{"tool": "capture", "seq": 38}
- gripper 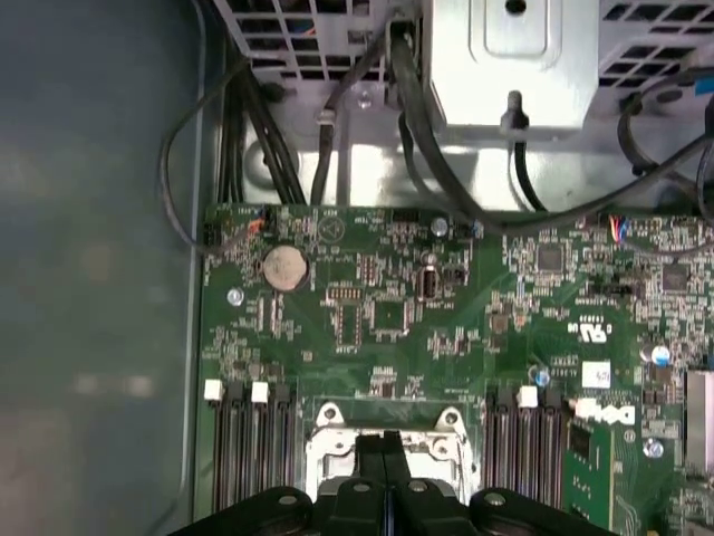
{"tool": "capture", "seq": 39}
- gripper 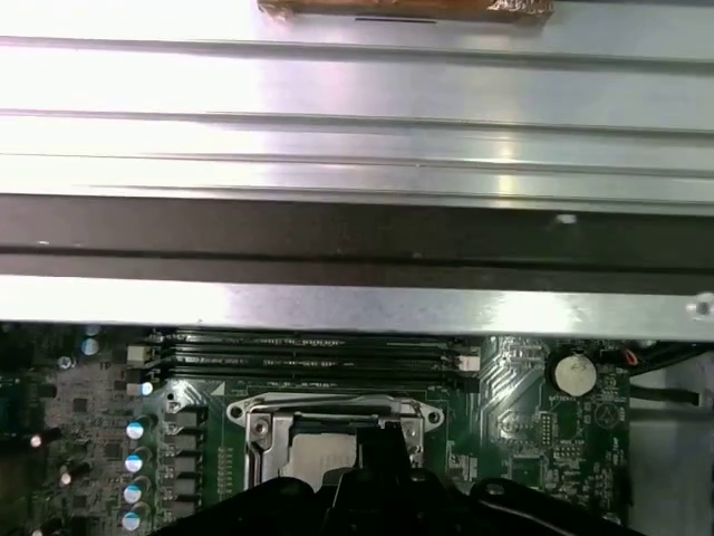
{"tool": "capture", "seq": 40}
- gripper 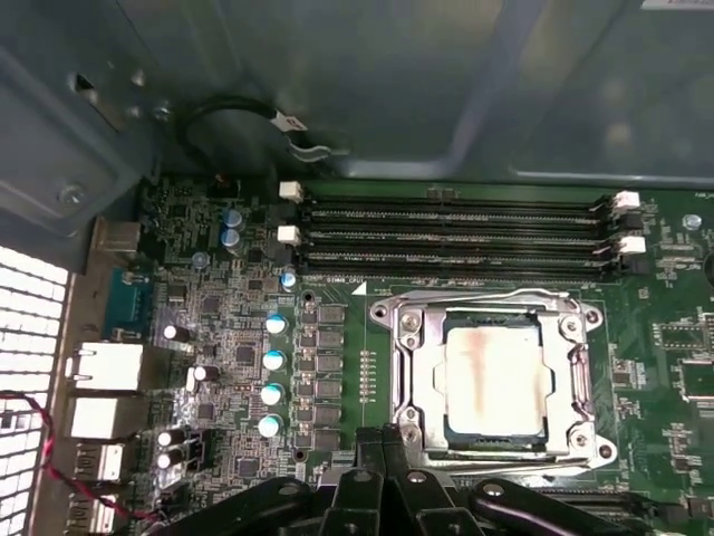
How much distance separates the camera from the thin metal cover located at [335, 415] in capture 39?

About 203 mm

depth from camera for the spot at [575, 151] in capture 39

About 245 mm

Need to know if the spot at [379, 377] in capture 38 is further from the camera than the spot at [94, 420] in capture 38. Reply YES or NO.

YES

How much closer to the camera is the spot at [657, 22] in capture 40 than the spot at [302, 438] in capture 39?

85 mm

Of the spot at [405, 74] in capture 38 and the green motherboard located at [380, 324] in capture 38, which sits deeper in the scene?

The green motherboard located at [380, 324] in capture 38

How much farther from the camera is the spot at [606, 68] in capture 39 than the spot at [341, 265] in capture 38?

36 mm

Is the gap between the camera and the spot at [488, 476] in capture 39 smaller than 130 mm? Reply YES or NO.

NO

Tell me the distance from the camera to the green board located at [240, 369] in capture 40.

About 189 mm

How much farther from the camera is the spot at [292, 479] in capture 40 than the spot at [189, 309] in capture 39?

49 mm

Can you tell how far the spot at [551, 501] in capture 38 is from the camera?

About 196 mm

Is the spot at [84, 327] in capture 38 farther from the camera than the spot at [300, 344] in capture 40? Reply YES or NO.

NO

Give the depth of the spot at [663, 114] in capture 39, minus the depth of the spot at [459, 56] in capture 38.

119 mm

